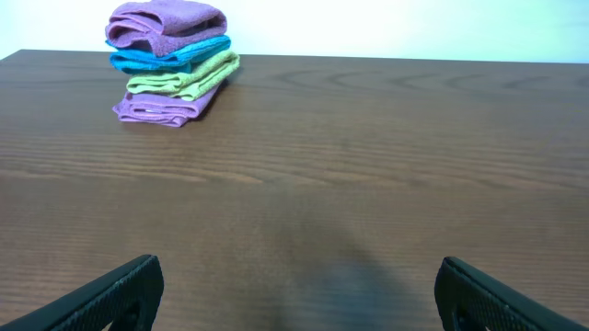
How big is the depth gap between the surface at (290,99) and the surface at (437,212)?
Around 16.5cm, I think.

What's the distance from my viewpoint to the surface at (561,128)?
41.5cm from the camera.

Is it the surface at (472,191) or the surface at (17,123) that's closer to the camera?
It looks like the surface at (472,191) is nearer.

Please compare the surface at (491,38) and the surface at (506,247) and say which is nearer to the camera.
Pretty sure it's the surface at (506,247).

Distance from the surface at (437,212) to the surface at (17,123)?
Looks like 54.5cm.

